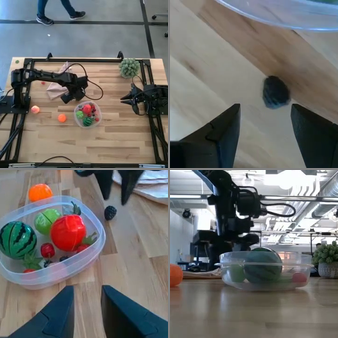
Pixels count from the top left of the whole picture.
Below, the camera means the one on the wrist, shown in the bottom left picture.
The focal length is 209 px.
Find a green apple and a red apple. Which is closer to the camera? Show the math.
Green apple: at (47, 219), depth ≈ 33.5 cm
Red apple: at (68, 231), depth ≈ 30.4 cm
Depths: 30.4 < 33.5
Answer: red apple
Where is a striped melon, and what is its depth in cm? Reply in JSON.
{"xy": [17, 237], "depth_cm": 30.3}
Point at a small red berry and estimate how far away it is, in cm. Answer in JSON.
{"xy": [47, 249], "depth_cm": 32.2}
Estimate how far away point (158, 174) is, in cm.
46.7
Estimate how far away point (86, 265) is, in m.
0.290
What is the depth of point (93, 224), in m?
0.325
